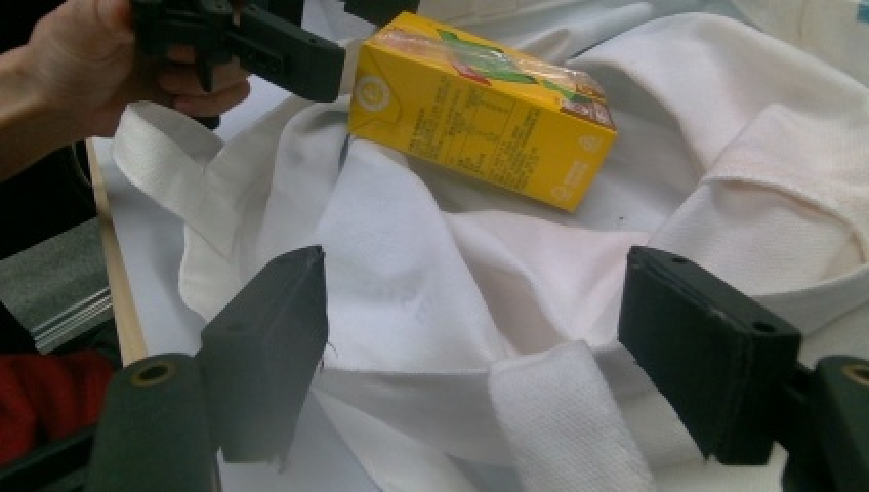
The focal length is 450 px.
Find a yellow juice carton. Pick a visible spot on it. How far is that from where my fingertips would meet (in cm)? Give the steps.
Where the fingertips would meet: pixel (469, 271), depth ≈ 11.2 cm
Yellow juice carton: pixel (492, 113), depth ≈ 18.3 cm
Ahead = object depth - fingertip depth = 18.3 - 11.2 = 7.1 cm
Right of the fingertips ≈ 1.5 cm
Down from the fingertips ≈ -6.1 cm
Distance = √(ahead² + right² + down²) = √(7.1² + 1.5² + (-6.1)²) = 9.5 cm
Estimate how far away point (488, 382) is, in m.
0.102
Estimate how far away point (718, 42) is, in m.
0.193
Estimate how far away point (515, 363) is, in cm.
10.2
